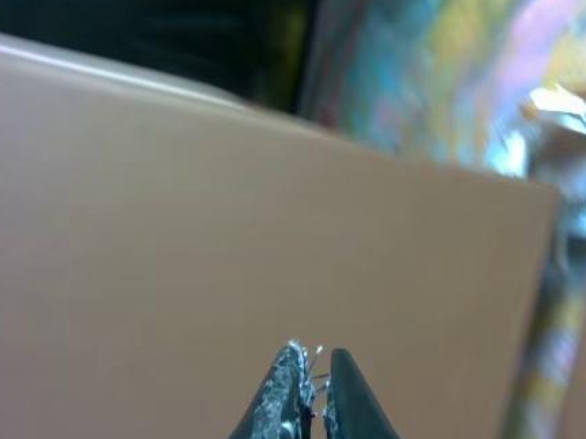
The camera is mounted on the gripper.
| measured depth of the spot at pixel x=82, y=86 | 344 mm |
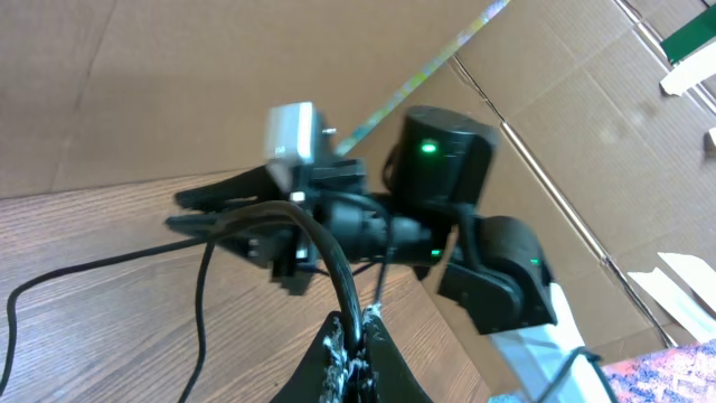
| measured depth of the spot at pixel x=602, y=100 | 763 mm |
